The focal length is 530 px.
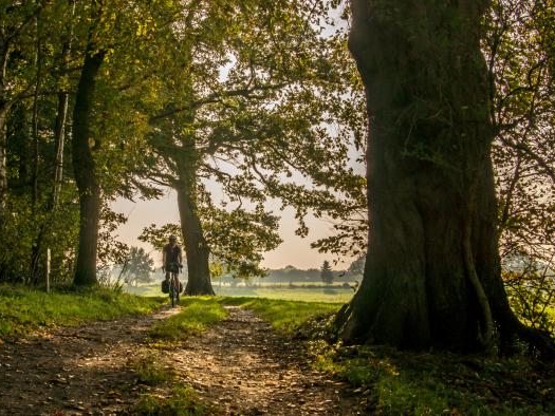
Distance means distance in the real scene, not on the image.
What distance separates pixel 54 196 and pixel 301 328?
9654 millimetres

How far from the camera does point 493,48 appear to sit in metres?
8.78

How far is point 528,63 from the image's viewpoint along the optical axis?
11.3 metres

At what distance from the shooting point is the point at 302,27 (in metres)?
16.5

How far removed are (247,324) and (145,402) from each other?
10305mm

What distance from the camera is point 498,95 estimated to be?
30.8 feet

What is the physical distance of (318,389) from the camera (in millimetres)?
7890

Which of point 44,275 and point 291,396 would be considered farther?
point 44,275

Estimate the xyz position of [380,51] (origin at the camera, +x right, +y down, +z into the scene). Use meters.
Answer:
(2.20, -3.37, 11.48)

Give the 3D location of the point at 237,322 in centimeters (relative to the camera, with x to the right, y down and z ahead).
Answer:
(-128, 364, 1683)

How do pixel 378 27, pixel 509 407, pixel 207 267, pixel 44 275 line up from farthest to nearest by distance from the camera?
pixel 207 267 > pixel 44 275 > pixel 378 27 > pixel 509 407

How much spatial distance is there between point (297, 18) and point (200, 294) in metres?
23.3

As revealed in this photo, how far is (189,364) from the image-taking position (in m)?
9.03

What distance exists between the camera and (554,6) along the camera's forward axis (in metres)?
9.22

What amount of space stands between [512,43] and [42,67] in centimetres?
1521

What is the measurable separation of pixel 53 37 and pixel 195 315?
10325 millimetres

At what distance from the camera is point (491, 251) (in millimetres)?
11171

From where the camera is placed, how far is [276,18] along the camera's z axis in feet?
44.8

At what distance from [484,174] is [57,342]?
30.1 feet

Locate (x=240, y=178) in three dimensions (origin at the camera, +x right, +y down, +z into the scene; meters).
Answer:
(-1.92, -1.50, 27.50)

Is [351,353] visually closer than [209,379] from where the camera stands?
No

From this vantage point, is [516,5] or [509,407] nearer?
[509,407]

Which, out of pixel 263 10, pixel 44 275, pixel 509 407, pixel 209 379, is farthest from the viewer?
pixel 44 275
